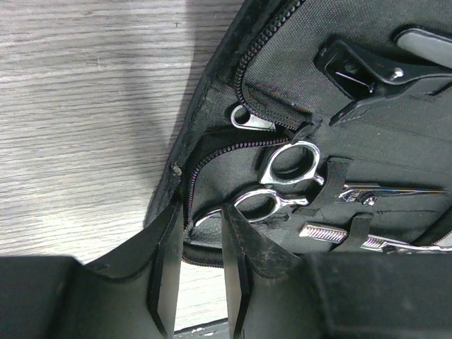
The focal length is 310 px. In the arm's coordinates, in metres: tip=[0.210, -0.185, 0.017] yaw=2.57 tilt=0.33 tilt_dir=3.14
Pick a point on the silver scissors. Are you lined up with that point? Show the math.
Silver scissors: at (253, 192)
Spot straight below the gripper: (199, 207)
Gap right in the image ≈ 0.027 m
Gap up in the image ≈ 0.006 m
Image right, in the arm's axes = (cos(yaw), sin(yaw)) = (cos(2.57), sin(2.57)) = (-0.841, 0.541)
Image up, in the arm's axes = (-sin(yaw), cos(yaw)) = (-0.541, -0.841)
Move = gap right * image right + gap up * image up = 0.027 * (-0.841, 0.541) + 0.006 * (-0.541, -0.841) = (-0.026, 0.010) m
Goal = tip + move = (0.210, -0.185) + (-0.026, 0.010) = (0.184, -0.175) m
Length of the move = sqrt((-0.026)^2 + 0.010^2) = 0.028 m
Lined up (within 0.02 m)? 0.028 >= 0.02, so no
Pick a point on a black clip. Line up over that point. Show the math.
Black clip: at (374, 80)
Spot straight below the gripper: (199, 207)
Gap right in the image ≈ 0.070 m
Gap up in the image ≈ 0.061 m
Image right, in the arm's axes = (cos(yaw), sin(yaw)) = (cos(2.57), sin(2.57)) = (-0.841, 0.541)
Image up, in the arm's axes = (-sin(yaw), cos(yaw)) = (-0.541, -0.841)
Move = gap right * image right + gap up * image up = 0.070 * (-0.841, 0.541) + 0.061 * (-0.541, -0.841) = (-0.092, -0.013) m
Goal = tip + move = (0.210, -0.185) + (-0.092, -0.013) = (0.118, -0.198) m
Length of the move = sqrt((-0.092)^2 + (-0.013)^2) = 0.093 m
Lined up before the move (within 0.02 m)? 0.093 >= 0.02, so no
